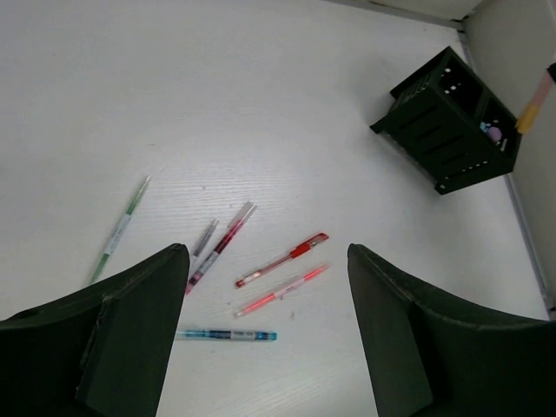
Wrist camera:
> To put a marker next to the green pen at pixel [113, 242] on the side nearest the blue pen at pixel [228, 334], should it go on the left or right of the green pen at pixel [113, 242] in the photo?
right
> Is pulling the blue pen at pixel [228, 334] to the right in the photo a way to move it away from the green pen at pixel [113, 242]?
yes
